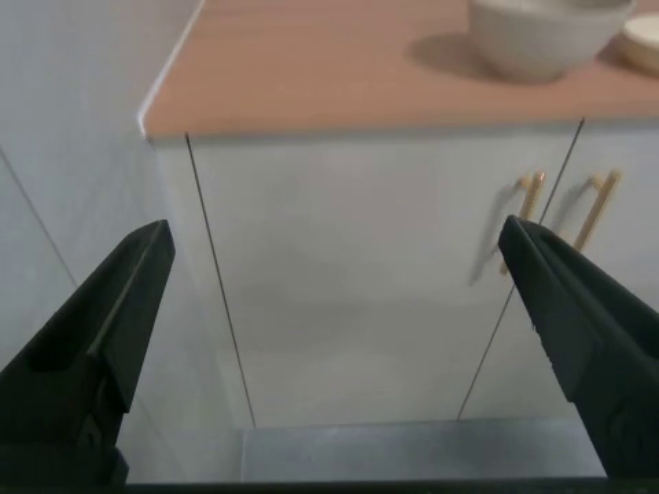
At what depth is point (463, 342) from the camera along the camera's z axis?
0.730 metres

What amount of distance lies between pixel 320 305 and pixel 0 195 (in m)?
0.448

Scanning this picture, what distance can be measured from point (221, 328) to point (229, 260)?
15.0cm

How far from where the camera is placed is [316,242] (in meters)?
0.539

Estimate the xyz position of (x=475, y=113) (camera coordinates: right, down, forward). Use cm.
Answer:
(13.6, -12.5, 42.8)

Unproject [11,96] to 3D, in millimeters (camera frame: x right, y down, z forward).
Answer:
(-172, -82, 234)

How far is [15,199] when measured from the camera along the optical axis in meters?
0.236

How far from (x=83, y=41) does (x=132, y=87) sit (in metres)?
0.076

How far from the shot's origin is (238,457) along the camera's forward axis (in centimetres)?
86.4

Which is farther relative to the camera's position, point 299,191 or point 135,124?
point 299,191

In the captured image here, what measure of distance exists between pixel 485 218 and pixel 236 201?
290mm

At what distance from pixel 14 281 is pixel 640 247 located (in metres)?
0.686

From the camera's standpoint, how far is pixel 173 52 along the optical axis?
1.624 feet

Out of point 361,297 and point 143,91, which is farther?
point 361,297

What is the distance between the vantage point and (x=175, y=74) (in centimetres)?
47.7

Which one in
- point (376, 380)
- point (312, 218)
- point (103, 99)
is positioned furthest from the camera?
point (376, 380)

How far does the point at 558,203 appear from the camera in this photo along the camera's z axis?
53.4cm

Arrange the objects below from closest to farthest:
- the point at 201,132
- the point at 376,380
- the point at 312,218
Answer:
the point at 201,132
the point at 312,218
the point at 376,380

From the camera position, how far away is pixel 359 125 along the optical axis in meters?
0.423

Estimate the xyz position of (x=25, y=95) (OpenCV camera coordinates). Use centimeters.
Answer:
(-17.2, -8.6, 24.6)

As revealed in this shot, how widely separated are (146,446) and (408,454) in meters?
0.690

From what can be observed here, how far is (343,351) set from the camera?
0.721 metres

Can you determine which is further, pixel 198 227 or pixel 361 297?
pixel 361 297
